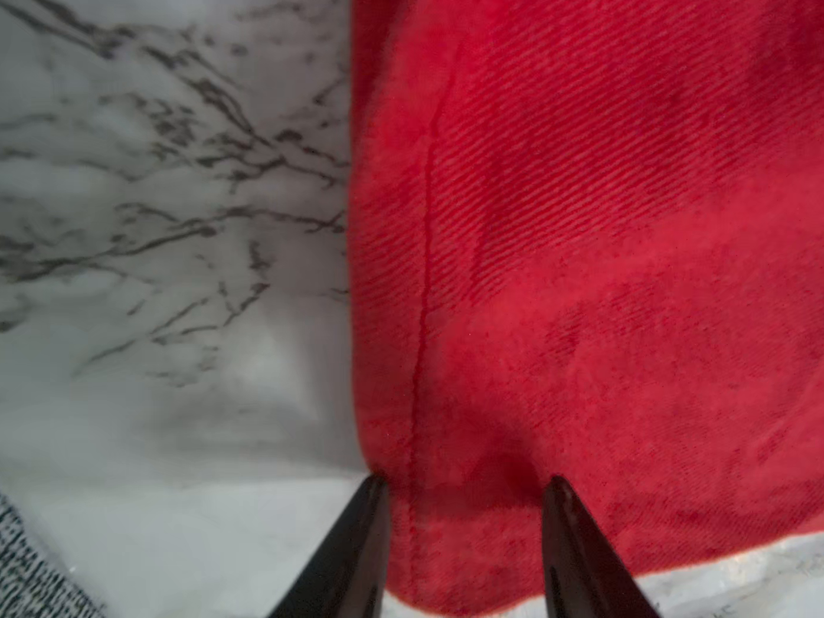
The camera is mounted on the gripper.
Where's the marble @ (114, 55) relative to the claw, left or right? Answer: left
In image space from the wrist cam, does the gripper go up or down toward the marble @ (114, 55)? Answer: up
